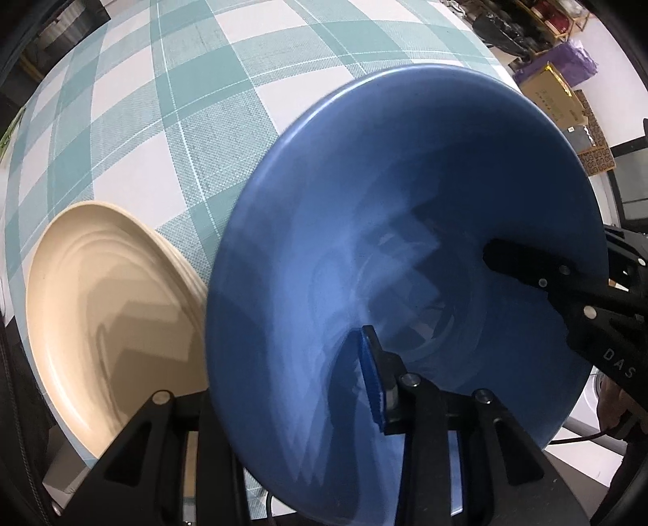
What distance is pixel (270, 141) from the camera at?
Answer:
11.8 cm
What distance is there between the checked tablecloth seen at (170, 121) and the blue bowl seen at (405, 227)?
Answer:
15.1 cm
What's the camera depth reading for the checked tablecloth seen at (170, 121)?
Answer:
11.1 cm
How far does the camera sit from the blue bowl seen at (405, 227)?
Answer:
12.0 cm
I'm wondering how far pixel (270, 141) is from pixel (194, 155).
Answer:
4.3 cm
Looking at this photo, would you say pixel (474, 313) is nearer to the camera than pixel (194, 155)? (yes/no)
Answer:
No
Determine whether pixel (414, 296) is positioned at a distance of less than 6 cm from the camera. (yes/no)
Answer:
No
